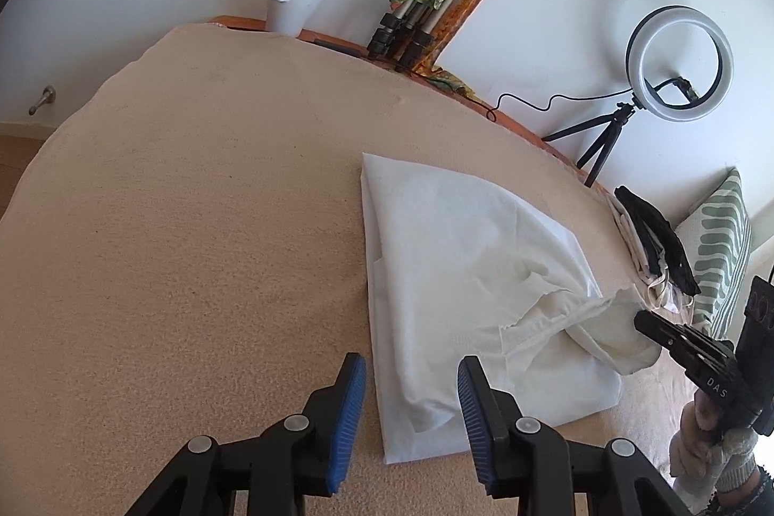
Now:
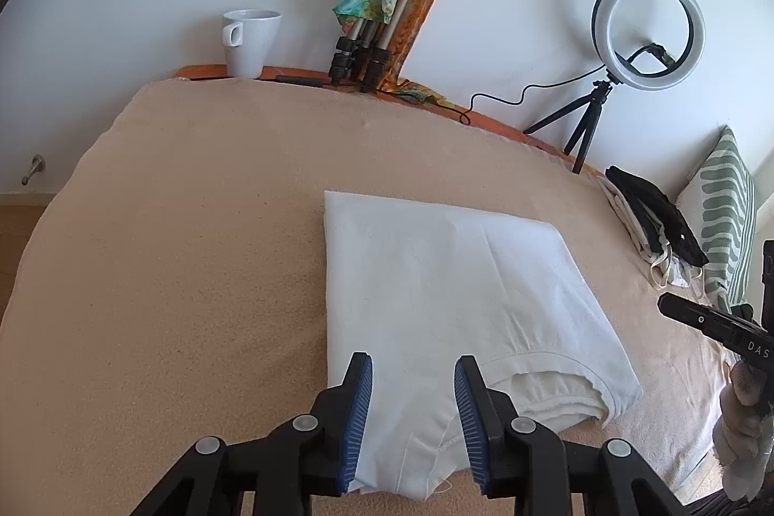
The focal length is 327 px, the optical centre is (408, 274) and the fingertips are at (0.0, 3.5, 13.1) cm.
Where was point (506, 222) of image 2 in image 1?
[534, 212]
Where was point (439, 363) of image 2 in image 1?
[465, 341]
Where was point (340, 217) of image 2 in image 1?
[379, 180]
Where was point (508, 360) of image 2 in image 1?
[526, 351]
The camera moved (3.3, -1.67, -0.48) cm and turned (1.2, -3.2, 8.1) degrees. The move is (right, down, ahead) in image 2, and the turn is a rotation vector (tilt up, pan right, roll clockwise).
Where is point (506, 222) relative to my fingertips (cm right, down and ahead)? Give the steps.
In image 1: (534, 212)
Lens distortion: small
With the camera's turn undone = (534, 212) rotated by (-1.2, 3.2, -8.1) degrees = (545, 199)
Disparity in x = 545 - 506 = 39 px
Pixels from centre = 545 - 408 = 137 px
Depth = (focal length * move right - pixels from centre * move ahead) / disparity = (327 * 3.3 - 137 * (-0.48)) / 39 = (1079.1 - (-65.76)) / 39 = 1144.86 / 39 = 29.4 cm
Right of the camera ~ 9.2 cm
Down from the camera ~ -4.9 cm
From the fingertips = (right, down, depth) - fingertips = (9.2, -4.9, 29.4) - (0.0, 3.5, 13.1) = (9.2, -8.4, 16.3) cm
Would the fingertips close on that exact spot? no
